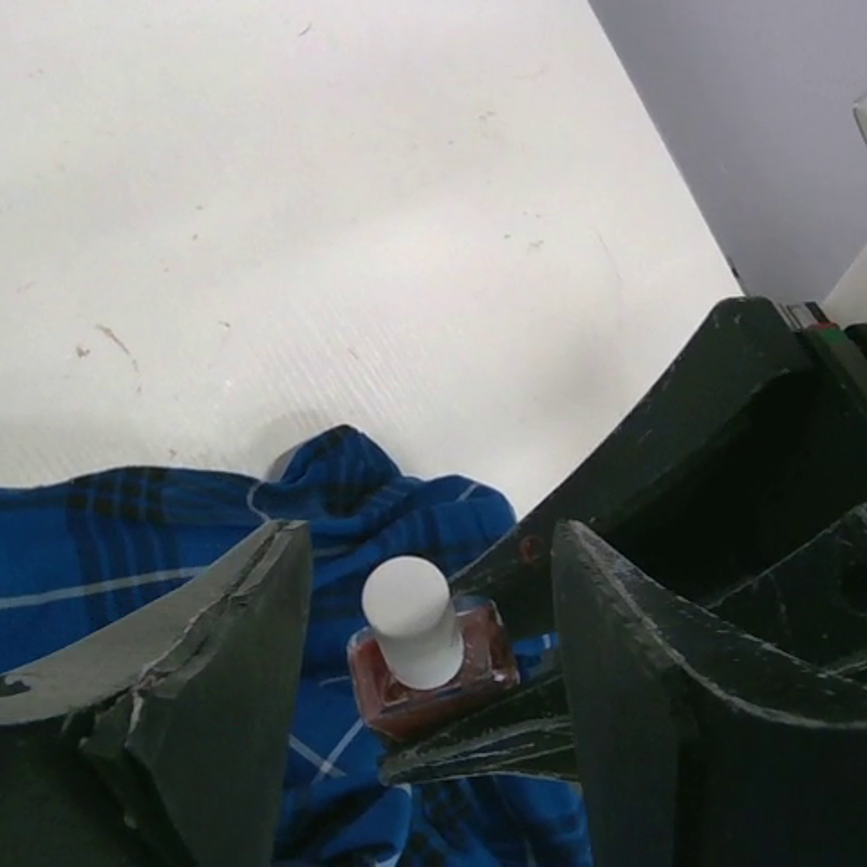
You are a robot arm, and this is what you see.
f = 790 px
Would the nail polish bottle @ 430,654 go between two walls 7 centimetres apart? yes
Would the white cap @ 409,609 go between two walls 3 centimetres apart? yes
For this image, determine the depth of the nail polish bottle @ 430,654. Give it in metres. roughly 0.151 metres
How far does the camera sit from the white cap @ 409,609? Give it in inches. roughly 5.6 inches
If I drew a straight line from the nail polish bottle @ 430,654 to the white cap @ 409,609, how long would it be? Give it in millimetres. roughly 13 millimetres
